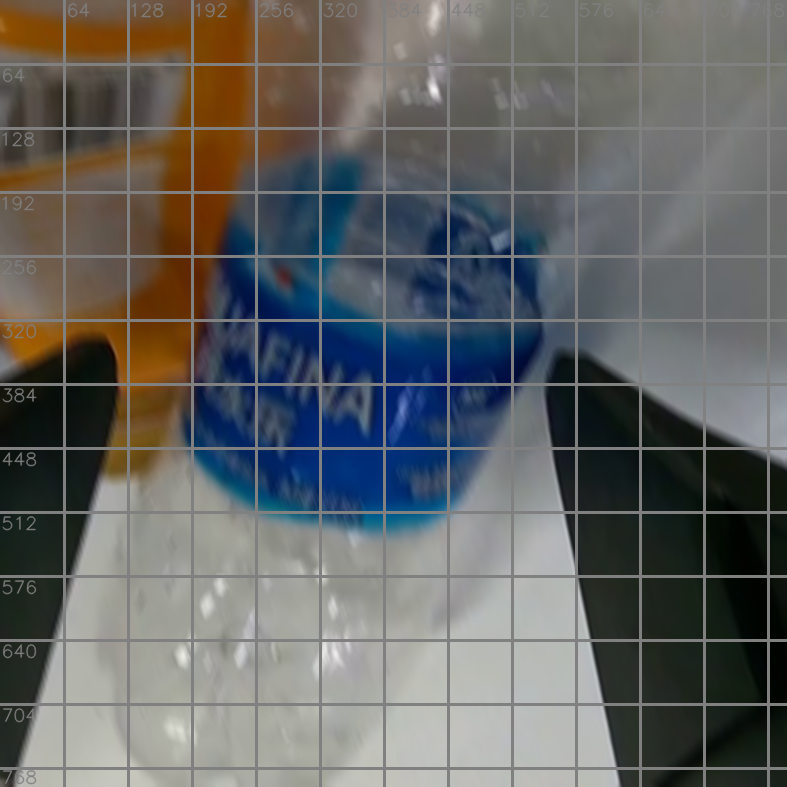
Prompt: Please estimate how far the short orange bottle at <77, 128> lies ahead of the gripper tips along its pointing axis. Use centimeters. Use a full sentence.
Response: To be level with the short orange bottle at <77, 128>, the gripper must still advance 1.5 cm.

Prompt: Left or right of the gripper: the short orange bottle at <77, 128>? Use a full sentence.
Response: To reach the short orange bottle at <77, 128>, the hand has to go left.

